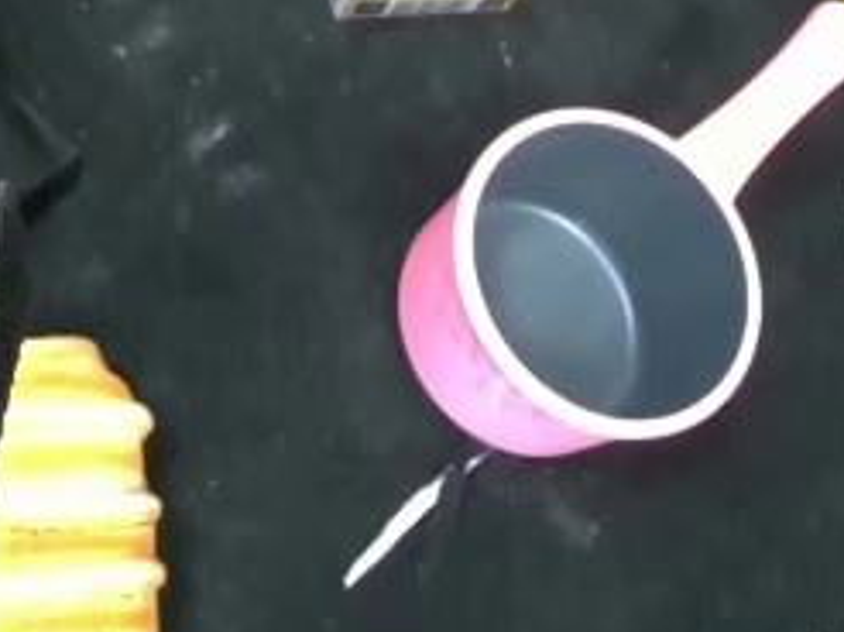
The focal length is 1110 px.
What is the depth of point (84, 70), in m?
0.311
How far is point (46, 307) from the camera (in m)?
0.286
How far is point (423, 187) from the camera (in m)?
0.331
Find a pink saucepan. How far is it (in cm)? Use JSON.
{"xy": [578, 286], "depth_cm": 33.4}
